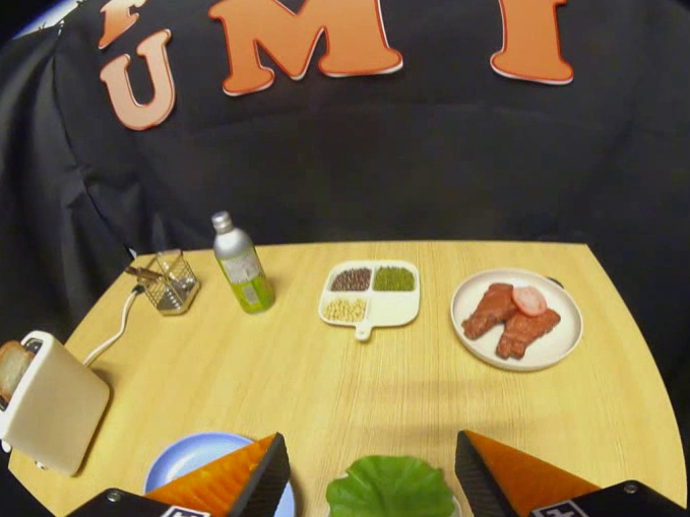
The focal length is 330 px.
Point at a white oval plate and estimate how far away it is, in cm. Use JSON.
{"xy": [554, 345], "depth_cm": 40.7}
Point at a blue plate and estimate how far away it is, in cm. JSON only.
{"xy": [197, 447], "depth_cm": 33.4}
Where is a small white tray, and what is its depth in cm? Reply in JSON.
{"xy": [391, 305], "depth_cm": 50.9}
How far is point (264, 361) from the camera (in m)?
0.468
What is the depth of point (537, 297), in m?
0.449
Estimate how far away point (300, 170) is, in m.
0.641
